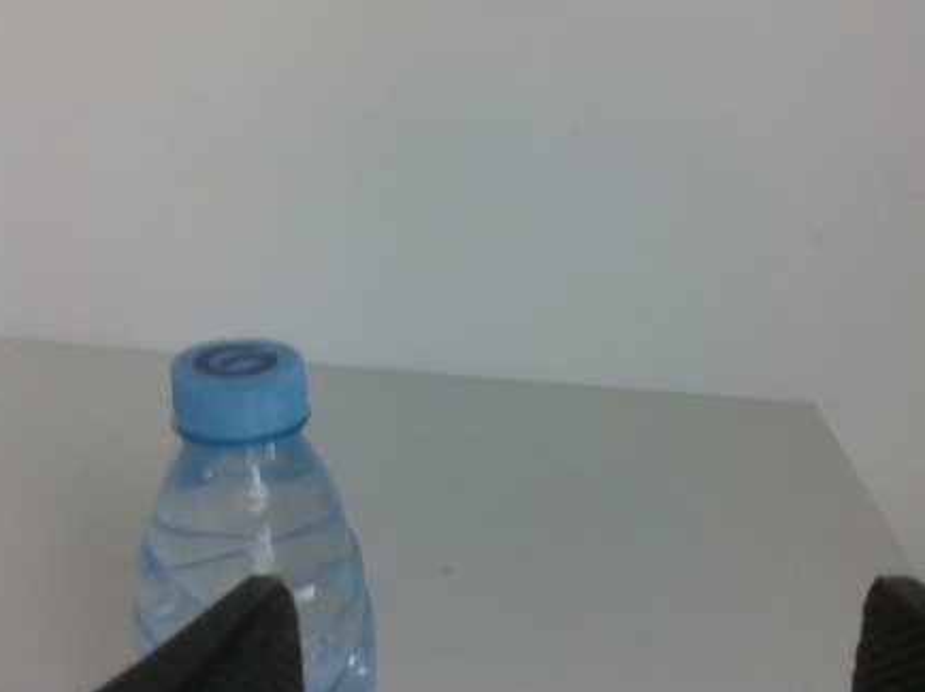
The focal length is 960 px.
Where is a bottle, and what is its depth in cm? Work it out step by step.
Pixel: (246, 520)
Edges: (141, 553), (359, 553)
Size in the image = 359 - 141 = 218 px
Physical size ≈ 5.4 cm
Depth = focal length * physical size / size in the image = 960 * 5.4 / 218 = 23.8 cm
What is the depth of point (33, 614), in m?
0.393
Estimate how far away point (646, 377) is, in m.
0.654
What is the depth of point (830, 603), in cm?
44.5
